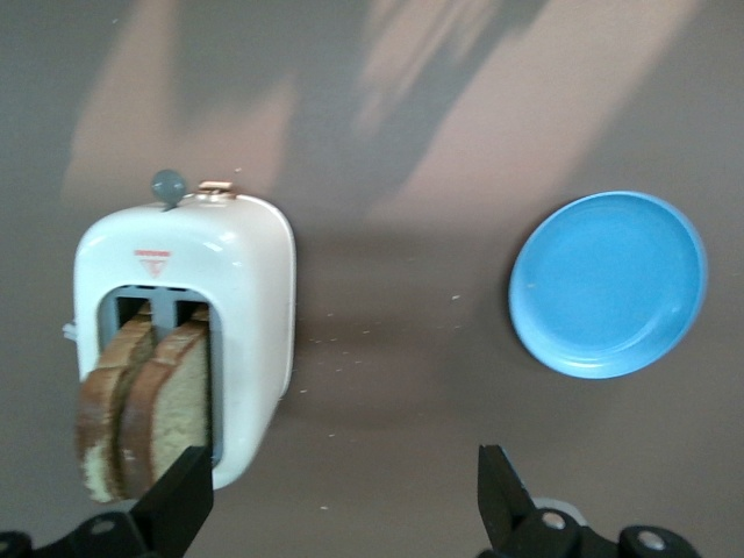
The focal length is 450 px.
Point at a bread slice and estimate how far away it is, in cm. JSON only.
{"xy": [105, 390], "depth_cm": 26.4}
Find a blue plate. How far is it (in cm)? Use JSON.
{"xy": [608, 284], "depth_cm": 47.6}
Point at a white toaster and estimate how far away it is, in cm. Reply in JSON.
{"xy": [217, 249], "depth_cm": 30.6}
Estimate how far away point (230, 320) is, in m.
0.32
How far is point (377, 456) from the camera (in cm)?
53.3
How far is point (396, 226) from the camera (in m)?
0.47
